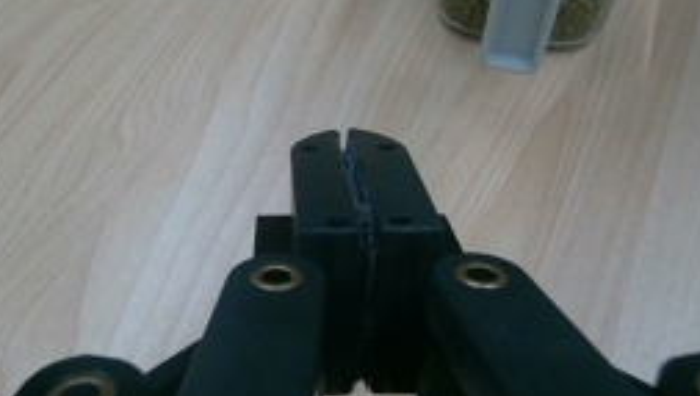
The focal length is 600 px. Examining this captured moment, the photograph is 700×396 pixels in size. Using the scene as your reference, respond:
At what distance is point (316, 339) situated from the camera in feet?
0.22

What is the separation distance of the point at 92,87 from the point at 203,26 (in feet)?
0.20

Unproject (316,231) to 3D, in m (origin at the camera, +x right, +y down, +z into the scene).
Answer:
(-0.005, 0.005, 0.086)

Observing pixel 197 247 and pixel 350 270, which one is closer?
pixel 350 270

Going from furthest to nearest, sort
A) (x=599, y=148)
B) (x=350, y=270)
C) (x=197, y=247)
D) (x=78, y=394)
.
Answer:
(x=599, y=148)
(x=197, y=247)
(x=350, y=270)
(x=78, y=394)

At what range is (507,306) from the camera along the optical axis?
7.3 centimetres

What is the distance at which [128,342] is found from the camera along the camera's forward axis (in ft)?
0.64

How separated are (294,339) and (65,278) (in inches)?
6.79

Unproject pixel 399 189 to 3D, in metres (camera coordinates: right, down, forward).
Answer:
(0.008, -0.001, 0.097)

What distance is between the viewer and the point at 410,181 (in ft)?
0.33

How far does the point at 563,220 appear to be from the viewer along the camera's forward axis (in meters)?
0.22

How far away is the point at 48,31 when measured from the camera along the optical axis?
285mm

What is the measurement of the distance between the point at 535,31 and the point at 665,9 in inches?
4.21

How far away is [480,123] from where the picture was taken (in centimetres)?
24.6

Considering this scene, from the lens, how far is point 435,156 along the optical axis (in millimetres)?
237

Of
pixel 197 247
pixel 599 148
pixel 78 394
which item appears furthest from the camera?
pixel 599 148

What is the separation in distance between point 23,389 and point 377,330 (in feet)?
0.16

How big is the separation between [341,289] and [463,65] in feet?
0.65

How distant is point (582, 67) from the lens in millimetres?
263

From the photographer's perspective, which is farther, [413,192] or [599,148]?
[599,148]

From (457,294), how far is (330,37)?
0.22 meters

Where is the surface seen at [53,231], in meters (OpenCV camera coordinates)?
(-0.113, 0.013, 0.221)
